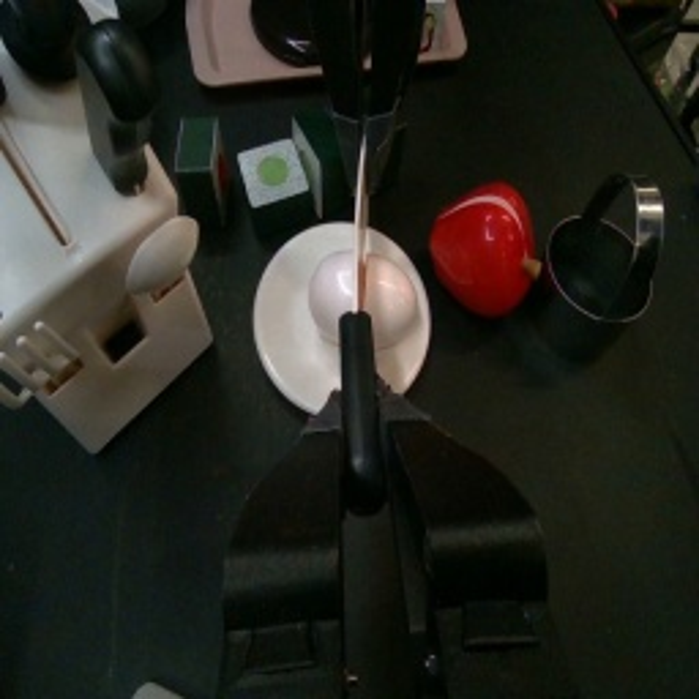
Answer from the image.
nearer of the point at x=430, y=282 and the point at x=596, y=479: The point at x=596, y=479.
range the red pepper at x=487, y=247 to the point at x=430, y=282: 1.9 inches.
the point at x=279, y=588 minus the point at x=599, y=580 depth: -6.0 inches.
